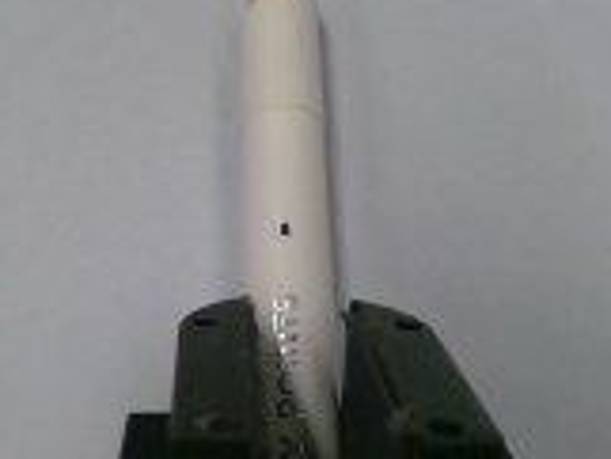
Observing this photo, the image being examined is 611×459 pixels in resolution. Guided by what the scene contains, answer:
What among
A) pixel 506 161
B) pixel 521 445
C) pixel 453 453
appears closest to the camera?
pixel 453 453

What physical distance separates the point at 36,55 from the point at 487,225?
82 mm

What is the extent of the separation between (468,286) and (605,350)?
21mm

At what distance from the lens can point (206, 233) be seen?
128 millimetres

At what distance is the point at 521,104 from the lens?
0.457ft

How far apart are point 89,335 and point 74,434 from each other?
0.015 meters

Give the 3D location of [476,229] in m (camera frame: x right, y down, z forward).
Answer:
(0.025, 0.000, 0.129)

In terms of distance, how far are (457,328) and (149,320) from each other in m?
0.045

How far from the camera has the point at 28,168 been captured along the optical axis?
5.25 inches

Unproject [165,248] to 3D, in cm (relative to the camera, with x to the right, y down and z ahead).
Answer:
(-2.2, 0.3, 12.7)

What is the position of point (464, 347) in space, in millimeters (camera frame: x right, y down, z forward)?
(22, 17, 120)

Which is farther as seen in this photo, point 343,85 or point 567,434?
point 343,85

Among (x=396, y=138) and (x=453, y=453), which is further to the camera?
(x=396, y=138)

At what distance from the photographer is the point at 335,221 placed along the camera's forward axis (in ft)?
0.425

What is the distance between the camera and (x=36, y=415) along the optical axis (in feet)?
0.376

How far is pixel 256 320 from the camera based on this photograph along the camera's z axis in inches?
3.72

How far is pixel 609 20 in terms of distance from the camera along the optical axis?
0.482ft

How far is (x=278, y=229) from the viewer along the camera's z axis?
96 mm

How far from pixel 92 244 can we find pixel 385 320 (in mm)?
56

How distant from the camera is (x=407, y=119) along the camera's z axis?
138mm

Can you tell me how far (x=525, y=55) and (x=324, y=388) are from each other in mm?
79

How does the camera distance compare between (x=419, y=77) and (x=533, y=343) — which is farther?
(x=419, y=77)

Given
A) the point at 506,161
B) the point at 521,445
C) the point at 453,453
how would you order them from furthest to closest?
the point at 506,161, the point at 521,445, the point at 453,453
